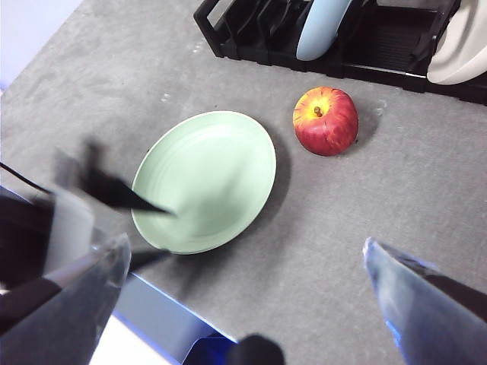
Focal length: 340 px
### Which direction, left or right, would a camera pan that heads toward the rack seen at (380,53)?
Right

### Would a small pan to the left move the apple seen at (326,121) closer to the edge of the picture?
Yes

